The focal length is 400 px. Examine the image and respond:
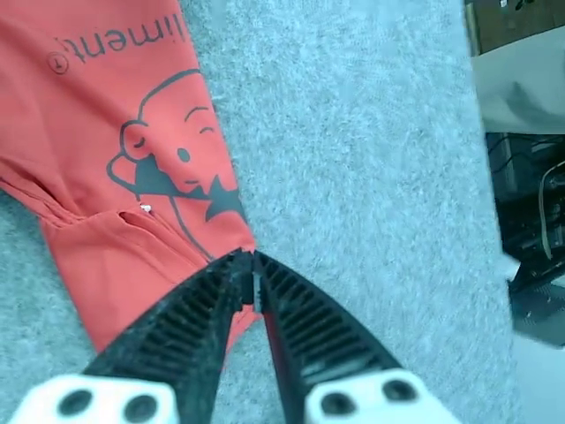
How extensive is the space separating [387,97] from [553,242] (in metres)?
1.431

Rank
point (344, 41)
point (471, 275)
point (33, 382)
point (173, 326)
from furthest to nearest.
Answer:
point (471, 275) → point (344, 41) → point (33, 382) → point (173, 326)

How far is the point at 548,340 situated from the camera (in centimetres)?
103.1

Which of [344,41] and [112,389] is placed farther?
[344,41]

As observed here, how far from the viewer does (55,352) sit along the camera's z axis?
251 mm

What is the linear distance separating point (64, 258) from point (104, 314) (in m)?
0.041

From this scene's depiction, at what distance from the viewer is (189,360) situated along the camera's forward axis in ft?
0.288

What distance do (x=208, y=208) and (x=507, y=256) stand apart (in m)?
1.255

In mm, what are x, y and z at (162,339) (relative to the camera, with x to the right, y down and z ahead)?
(-27, 31, 93)

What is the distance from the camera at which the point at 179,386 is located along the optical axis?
0.081 meters

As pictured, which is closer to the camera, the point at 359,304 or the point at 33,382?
the point at 33,382

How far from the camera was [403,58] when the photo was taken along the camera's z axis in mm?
344

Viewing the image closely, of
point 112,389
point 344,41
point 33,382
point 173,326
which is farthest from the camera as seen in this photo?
point 344,41

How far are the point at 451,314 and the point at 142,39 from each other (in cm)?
34.7

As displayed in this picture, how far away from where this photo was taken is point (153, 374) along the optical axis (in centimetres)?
8.3

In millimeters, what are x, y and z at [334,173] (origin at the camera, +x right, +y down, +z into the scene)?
(45, -27, 322)

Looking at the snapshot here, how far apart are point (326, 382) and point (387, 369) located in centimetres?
1.4

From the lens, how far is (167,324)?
3.85 inches

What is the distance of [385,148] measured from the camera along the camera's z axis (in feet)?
1.117

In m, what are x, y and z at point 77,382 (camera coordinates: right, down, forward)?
(-0.038, 0.033, 0.076)

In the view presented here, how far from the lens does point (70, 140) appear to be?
0.239m

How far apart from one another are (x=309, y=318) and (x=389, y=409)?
0.107 ft
